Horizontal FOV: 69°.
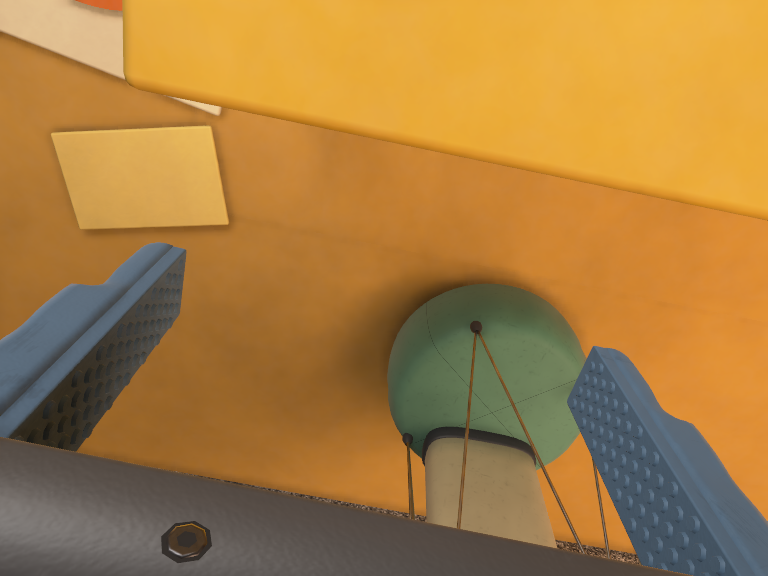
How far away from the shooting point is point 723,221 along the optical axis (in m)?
1.38

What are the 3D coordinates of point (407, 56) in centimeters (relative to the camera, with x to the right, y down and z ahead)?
(2.2, -21.2, 51.1)

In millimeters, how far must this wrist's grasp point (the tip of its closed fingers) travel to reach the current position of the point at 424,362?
1214

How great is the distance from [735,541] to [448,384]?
1.29 meters

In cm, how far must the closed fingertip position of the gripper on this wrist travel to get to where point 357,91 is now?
42.3

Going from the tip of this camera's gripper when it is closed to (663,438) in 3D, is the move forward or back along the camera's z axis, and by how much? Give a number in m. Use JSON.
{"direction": "back", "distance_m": 0.034}

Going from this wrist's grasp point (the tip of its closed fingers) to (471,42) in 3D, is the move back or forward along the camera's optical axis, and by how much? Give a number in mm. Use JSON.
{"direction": "forward", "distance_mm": 351}

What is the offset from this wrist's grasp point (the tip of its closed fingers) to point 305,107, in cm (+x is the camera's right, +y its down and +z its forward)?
(-7.6, -18.4, 38.3)

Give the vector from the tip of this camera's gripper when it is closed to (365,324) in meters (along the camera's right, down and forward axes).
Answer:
(-0.053, 0.091, 1.408)

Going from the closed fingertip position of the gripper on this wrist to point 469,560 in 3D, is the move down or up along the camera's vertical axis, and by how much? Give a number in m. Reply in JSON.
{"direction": "down", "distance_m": 0.019}

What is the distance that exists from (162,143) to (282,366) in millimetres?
690

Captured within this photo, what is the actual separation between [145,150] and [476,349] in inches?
36.70

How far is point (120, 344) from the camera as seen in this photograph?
0.363ft

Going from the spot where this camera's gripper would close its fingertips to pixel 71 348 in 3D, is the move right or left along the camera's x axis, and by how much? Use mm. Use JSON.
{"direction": "left", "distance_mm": 55}

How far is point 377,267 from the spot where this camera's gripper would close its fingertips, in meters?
1.33

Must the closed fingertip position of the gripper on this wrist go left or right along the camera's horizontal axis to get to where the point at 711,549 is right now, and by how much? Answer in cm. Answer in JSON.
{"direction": "right", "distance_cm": 5.5}

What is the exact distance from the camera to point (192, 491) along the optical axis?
2.37 inches

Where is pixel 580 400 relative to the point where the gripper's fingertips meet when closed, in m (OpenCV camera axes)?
(0.053, 0.020, 0.000)

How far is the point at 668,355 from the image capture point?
5.108ft

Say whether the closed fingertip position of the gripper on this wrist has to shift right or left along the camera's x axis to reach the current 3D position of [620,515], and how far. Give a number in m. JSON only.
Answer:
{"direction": "right", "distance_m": 0.051}
